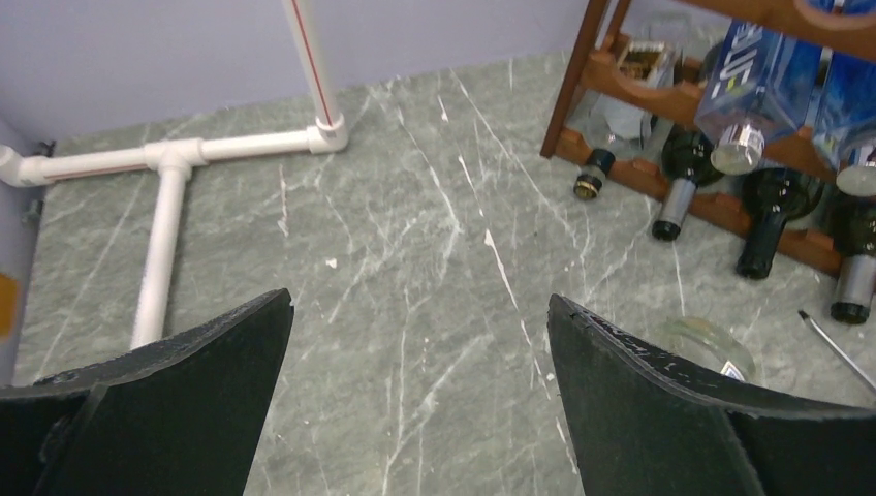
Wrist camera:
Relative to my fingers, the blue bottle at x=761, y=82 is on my right.
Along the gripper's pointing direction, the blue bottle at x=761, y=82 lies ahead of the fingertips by 9.7 inches.
